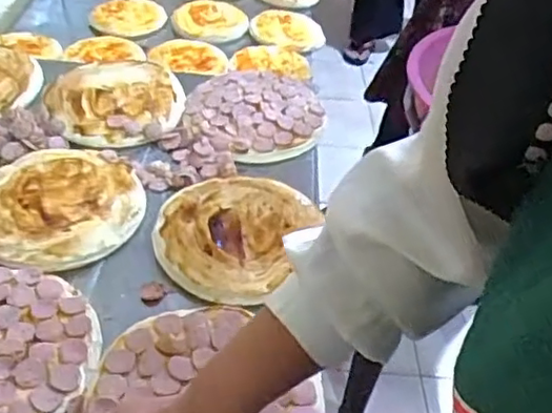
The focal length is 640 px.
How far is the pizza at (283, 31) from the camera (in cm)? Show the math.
Edges: (250, 22), (325, 38)
True span ≈ 15.6 cm
Span in pixels = √((325 − 250)² + (38 − 22)²) = 77 px
Distance = focal length × true span / span in pixels = 640 × 15.6 / 77 = 129.7 cm
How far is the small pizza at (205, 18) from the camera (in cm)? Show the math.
Edges: (171, 14), (249, 27)
True span ≈ 15.6 cm
Span in pixels = √((249 − 171)² + (27 − 14)²) = 79 px
Distance = focal length × true span / span in pixels = 640 × 15.6 / 79 = 126.4 cm
